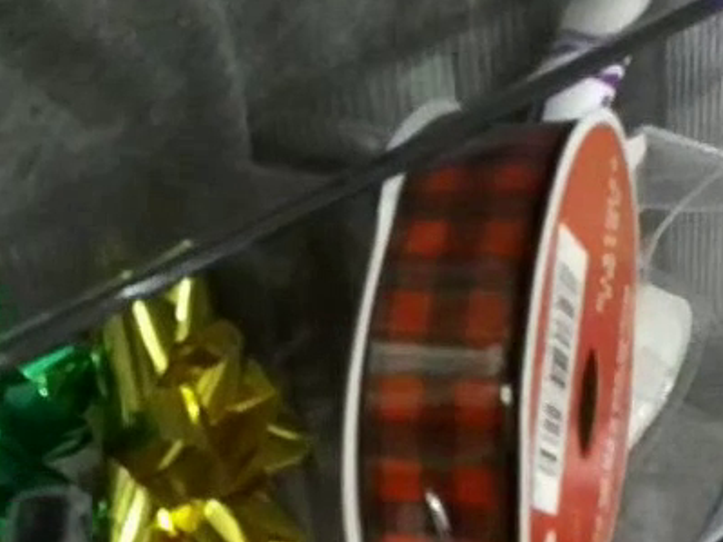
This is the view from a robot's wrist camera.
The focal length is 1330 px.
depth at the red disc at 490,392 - 7.4 in.
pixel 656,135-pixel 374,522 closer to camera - Pixel 374,522.
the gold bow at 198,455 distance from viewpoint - 8.0 in.
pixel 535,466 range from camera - 7.5 in.
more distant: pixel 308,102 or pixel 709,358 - Pixel 709,358.
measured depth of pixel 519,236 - 7.7 in.
